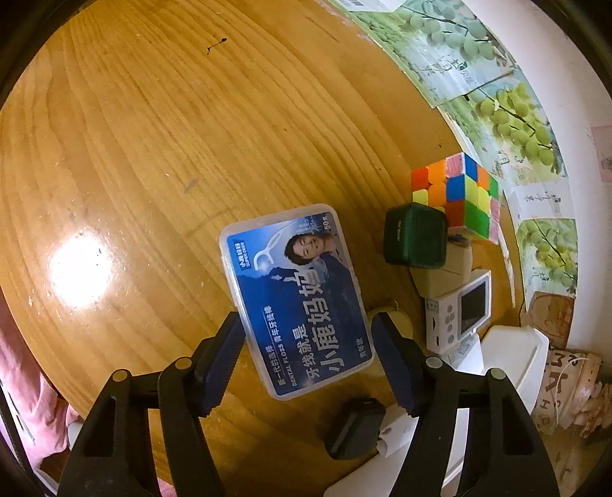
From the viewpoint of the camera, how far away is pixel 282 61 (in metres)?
0.134

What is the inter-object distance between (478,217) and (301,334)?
5.26 inches

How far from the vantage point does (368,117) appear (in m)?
0.157

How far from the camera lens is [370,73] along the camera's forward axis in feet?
0.517

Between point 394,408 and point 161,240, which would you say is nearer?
point 161,240

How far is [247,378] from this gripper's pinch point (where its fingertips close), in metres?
0.059

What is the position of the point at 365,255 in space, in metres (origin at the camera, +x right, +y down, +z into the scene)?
(0.040, 0.000, 0.158)

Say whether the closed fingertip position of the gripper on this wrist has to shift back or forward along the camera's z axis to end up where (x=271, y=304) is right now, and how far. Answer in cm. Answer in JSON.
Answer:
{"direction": "back", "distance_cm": 2.2}

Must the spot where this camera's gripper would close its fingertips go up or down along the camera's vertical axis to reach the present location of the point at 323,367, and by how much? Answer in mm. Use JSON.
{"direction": "down", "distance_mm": 23}

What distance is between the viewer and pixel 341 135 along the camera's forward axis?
0.150 m

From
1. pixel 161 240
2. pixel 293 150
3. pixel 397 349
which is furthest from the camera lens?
pixel 293 150

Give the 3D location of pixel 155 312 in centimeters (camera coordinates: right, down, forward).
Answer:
(-9.0, 3.4, 11.7)

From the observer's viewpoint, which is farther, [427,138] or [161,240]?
[427,138]

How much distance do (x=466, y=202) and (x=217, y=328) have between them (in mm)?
172

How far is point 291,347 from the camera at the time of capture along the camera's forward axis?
0.110 metres

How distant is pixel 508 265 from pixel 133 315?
1.313 feet

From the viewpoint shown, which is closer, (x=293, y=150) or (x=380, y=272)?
(x=293, y=150)

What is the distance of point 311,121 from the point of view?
0.468 feet

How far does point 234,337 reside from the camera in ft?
0.322

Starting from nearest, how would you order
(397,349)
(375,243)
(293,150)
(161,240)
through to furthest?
(397,349), (161,240), (293,150), (375,243)

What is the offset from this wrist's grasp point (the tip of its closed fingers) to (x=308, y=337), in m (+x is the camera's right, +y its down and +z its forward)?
(0.001, 0.006, -0.019)

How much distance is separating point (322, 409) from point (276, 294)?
111 millimetres

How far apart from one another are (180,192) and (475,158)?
0.943 ft

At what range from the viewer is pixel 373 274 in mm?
160

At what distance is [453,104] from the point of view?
194 mm

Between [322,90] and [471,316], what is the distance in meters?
0.224

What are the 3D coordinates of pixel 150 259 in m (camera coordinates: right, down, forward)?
(-0.091, 0.002, 0.115)
